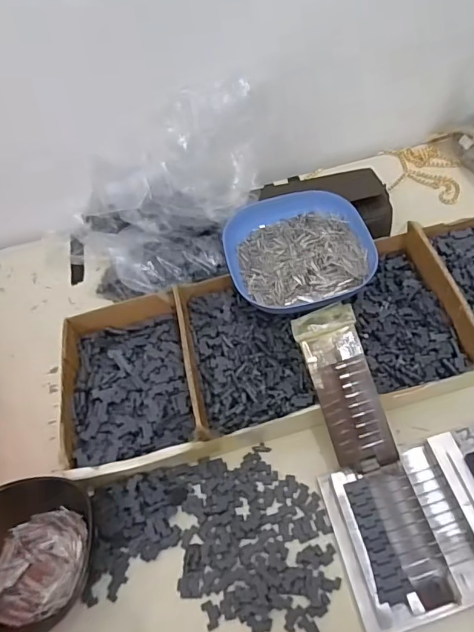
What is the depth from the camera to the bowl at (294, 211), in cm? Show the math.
Edges: (224, 253), (378, 253)
Real span across the view ≈ 15.9 cm
Apparent span = 378 - 224 = 154 px
Focal length ≈ 480 px
Depth = focal length * real span / apparent span = 480 * 15.9 / 154 = 49.6 cm
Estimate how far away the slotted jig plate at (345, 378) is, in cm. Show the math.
Edges: (319, 310), (372, 472)
Real span across the view ≈ 14.4 cm
Apparent span = sqrt((372 - 319)^2 + (472 - 310)^2) = 170 px
Depth = focal length * real span / apparent span = 480 * 14.4 / 170 = 40.7 cm
